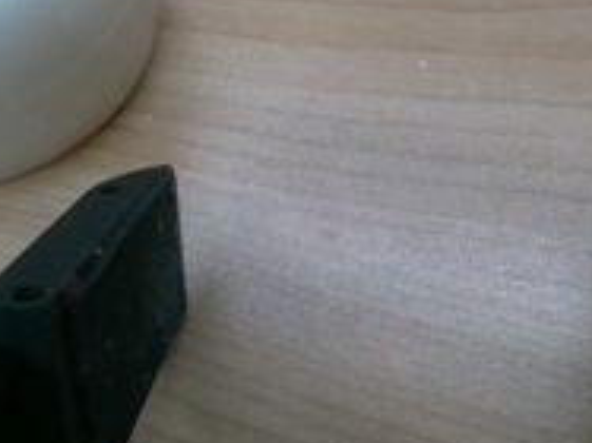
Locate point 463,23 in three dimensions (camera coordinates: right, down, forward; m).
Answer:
(0.032, -0.038, 0.126)

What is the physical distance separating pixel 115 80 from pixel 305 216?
0.037m

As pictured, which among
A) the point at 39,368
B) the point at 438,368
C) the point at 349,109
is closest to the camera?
the point at 39,368

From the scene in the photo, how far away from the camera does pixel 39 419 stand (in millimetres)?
66

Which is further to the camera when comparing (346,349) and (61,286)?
(346,349)

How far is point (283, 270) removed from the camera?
0.109 meters

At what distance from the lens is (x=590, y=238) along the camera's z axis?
0.348 ft

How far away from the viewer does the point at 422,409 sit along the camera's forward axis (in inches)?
3.86

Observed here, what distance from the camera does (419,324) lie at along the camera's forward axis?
0.103m

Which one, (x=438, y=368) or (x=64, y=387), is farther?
(x=438, y=368)

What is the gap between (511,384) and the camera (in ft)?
0.322

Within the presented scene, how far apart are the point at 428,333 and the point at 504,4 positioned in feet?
0.220

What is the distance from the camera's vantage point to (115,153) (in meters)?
0.120

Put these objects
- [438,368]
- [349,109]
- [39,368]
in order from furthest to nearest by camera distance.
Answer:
[349,109] > [438,368] > [39,368]

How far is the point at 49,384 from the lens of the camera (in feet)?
0.213

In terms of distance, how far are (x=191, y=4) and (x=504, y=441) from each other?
0.096 meters

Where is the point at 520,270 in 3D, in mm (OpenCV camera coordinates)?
(35, 8, 105)

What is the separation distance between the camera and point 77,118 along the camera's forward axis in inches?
4.34

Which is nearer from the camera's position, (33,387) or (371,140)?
(33,387)

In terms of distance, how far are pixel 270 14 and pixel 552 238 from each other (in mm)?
67

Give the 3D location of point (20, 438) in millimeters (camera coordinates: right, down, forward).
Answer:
(-25, 20, 67)

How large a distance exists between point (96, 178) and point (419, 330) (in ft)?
0.193

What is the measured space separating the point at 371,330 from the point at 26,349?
53 mm
